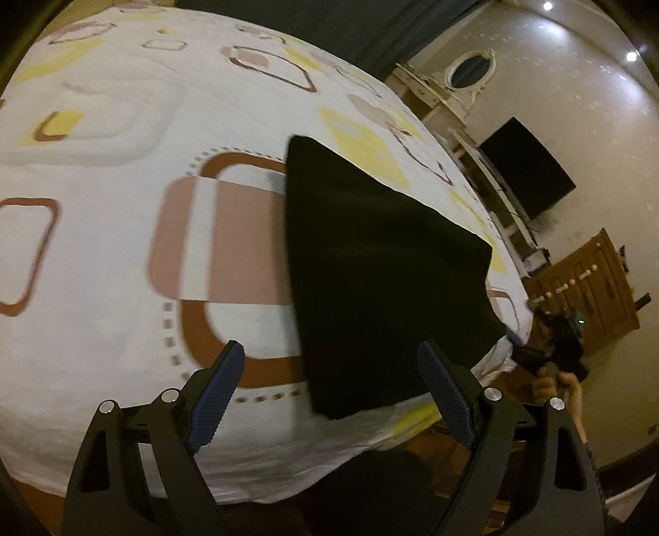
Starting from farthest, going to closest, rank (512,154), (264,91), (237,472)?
(512,154) > (264,91) > (237,472)

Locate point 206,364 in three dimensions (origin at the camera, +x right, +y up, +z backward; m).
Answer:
(-0.075, -0.054, -0.132)

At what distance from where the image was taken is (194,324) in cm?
13.9

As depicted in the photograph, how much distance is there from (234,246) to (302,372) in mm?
106

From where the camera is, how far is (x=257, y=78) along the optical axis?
37.0cm

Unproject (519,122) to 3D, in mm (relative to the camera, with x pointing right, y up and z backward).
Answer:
(1626, 1322, -1418)

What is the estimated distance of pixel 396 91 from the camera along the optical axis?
7.601 feet

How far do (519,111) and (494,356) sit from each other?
8.375 ft

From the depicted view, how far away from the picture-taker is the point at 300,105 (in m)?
0.392

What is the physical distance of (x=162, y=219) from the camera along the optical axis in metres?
0.156

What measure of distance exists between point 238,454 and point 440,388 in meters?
0.124

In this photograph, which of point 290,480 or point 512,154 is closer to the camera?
point 290,480

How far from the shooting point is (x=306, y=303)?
0.183 m

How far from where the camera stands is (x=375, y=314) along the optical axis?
0.194 m

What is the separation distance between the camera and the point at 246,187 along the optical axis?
0.219 m

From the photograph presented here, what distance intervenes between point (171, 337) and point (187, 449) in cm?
9.7

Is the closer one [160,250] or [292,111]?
[160,250]
